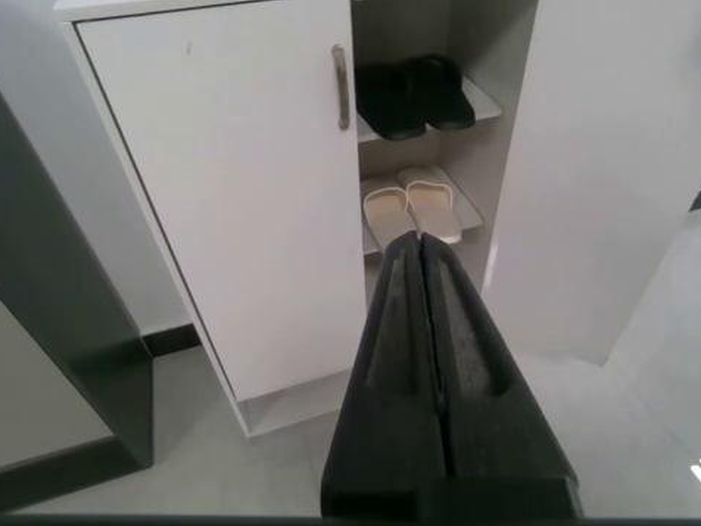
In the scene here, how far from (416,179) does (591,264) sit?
37.6 centimetres

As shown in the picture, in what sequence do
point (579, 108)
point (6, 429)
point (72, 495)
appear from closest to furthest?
1. point (579, 108)
2. point (6, 429)
3. point (72, 495)

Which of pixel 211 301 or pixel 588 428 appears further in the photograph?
pixel 588 428

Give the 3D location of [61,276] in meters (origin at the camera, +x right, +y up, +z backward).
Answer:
(-0.487, -0.023, -0.850)

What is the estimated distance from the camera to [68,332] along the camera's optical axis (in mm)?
824

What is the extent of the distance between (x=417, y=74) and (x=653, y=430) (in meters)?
0.924

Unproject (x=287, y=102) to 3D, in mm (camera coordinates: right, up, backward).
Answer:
(-73, 188, -581)

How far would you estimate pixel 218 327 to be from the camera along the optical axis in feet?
2.628

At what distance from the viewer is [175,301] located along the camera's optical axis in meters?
1.170

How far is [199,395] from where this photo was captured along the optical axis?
1171 millimetres

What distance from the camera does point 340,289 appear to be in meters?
0.838

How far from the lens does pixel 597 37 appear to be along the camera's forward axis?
596mm

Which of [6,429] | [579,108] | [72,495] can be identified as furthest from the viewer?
[72,495]

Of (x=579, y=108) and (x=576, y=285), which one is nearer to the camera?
(x=579, y=108)

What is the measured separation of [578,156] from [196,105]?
54.3 centimetres

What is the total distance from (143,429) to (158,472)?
0.095 meters

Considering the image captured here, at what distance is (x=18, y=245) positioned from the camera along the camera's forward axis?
0.734m

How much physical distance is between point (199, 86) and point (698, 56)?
58.8 centimetres

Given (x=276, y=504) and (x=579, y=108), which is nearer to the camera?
(x=579, y=108)

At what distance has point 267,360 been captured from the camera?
2.970 feet

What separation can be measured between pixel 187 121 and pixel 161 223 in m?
0.143

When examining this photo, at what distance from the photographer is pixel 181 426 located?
1.120m

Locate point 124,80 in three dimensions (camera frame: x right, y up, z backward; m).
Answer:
(-0.229, 0.185, -0.511)
